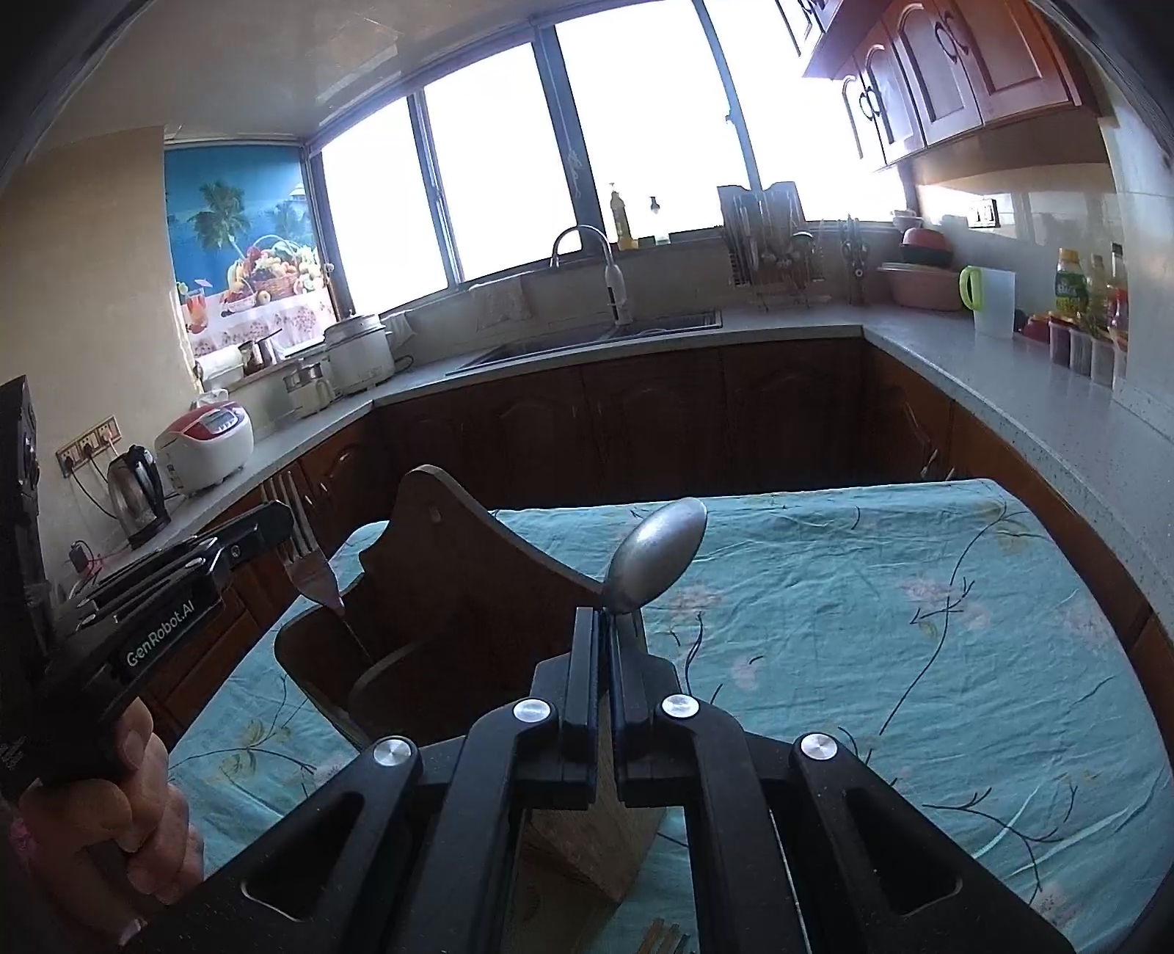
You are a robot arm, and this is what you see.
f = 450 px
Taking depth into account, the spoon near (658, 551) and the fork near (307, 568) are 6.4 inches apart.
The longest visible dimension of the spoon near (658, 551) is 1.6 inches.
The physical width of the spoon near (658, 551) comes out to 0.7 inches.
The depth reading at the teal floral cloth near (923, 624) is 9.4 inches.
